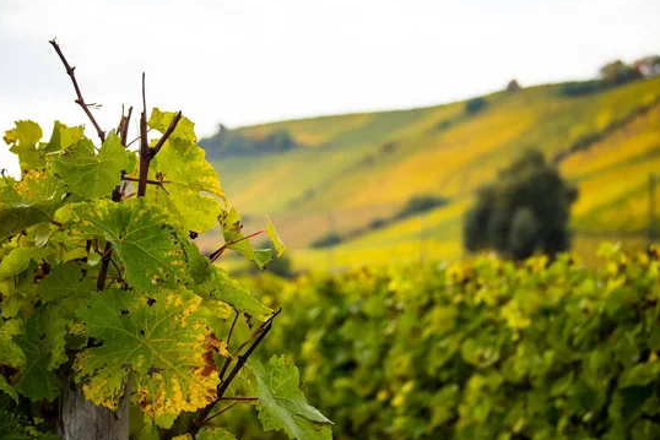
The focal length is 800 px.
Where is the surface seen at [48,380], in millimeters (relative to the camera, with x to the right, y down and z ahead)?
(-416, 238, 1183)

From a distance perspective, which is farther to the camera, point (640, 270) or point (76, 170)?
point (640, 270)

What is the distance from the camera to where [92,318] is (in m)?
1.07

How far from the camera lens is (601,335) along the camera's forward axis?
12.8 ft

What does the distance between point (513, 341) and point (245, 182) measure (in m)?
68.9

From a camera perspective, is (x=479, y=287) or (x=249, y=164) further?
(x=249, y=164)

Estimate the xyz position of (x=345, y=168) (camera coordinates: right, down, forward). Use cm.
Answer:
(140, -470, 7317)

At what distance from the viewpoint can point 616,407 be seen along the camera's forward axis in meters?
3.73

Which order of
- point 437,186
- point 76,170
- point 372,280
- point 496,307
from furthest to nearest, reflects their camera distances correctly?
1. point 437,186
2. point 372,280
3. point 496,307
4. point 76,170

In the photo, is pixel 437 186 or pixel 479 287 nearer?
pixel 479 287

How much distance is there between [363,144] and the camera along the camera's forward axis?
7554cm

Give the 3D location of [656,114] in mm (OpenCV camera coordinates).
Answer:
(25445, -8216, 62776)

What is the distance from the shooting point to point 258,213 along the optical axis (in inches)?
2617

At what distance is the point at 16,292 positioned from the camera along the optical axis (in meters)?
1.23

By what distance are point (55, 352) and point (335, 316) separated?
4797mm

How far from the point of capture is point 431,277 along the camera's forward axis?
203 inches

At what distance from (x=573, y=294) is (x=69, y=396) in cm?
327

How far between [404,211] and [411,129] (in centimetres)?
1820

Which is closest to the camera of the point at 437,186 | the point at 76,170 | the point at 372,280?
the point at 76,170

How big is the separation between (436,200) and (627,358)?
58054mm

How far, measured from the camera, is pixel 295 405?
1.23 metres

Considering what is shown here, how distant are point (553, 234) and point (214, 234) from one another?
152ft

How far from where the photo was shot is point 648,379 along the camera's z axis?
3.60 meters
